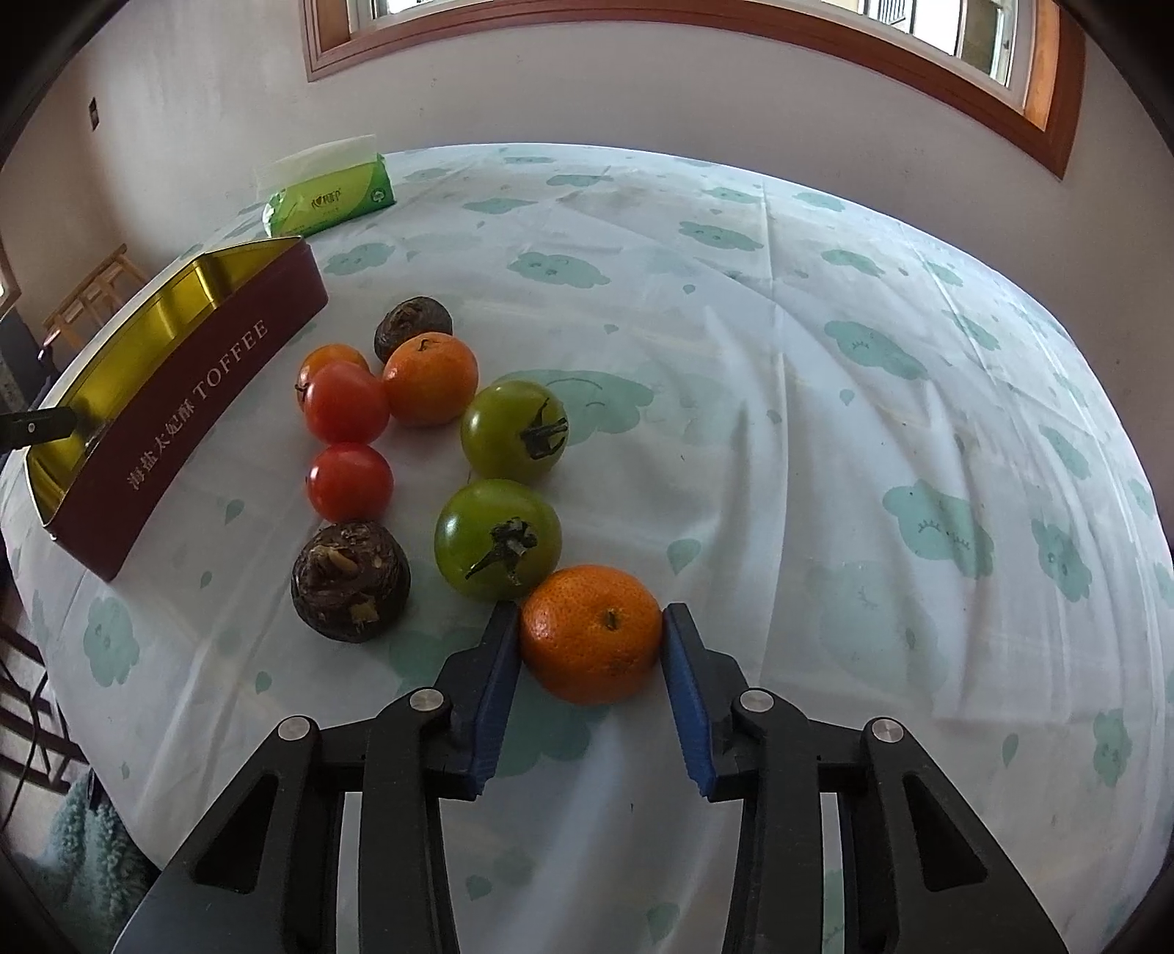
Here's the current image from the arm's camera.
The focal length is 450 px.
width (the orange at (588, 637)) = 3 centimeters
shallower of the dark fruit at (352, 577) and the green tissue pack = the dark fruit
